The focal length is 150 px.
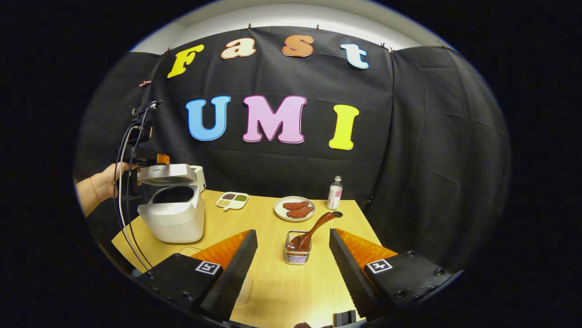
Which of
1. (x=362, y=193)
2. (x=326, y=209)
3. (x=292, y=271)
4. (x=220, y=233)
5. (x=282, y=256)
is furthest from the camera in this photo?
(x=362, y=193)

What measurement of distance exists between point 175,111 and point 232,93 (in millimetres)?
419

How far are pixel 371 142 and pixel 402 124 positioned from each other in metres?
0.277

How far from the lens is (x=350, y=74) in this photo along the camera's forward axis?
0.713 metres

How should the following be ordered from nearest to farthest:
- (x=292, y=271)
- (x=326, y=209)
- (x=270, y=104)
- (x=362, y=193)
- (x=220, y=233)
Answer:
(x=292, y=271), (x=220, y=233), (x=326, y=209), (x=270, y=104), (x=362, y=193)

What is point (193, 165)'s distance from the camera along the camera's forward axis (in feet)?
2.700

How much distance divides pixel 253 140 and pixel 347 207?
659mm

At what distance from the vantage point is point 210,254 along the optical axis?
80mm

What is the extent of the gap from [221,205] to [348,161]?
30.20 inches

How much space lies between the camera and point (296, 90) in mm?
736

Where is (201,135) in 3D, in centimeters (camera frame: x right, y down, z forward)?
(-55.4, -20.2, 77.8)

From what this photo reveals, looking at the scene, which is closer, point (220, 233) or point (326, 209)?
point (220, 233)

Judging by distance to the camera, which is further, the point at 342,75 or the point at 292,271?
the point at 342,75

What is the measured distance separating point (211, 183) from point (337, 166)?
0.830 m

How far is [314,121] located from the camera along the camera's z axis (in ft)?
2.584

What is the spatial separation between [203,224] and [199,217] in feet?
0.183

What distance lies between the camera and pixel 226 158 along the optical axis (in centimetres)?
84.2

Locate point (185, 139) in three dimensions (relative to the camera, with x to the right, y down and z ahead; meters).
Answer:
(-0.682, -0.184, 0.757)

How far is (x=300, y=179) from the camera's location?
87.9cm

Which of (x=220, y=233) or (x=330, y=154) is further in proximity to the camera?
(x=330, y=154)

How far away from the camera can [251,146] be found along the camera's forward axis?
0.824 meters

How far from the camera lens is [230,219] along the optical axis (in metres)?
0.561

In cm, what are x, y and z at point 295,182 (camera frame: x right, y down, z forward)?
(2.5, 12.8, 88.4)
